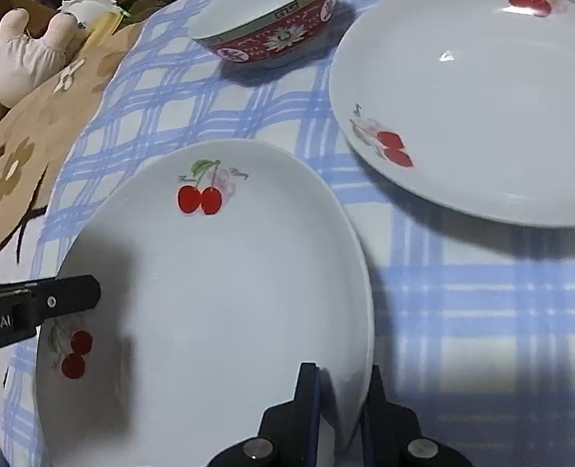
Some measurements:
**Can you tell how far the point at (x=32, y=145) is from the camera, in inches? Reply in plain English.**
The point at (x=32, y=145) sits about 17.0 in away.

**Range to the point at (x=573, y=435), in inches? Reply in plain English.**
It's 3.5 in away.

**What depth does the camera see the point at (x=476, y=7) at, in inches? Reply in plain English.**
Depth: 7.1 in.

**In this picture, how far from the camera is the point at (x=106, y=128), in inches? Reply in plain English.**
Close to 12.1 in.

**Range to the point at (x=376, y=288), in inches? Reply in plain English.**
It's roughly 5.6 in from the lens.

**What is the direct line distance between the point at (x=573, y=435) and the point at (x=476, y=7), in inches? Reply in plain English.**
My estimate is 9.2 in.

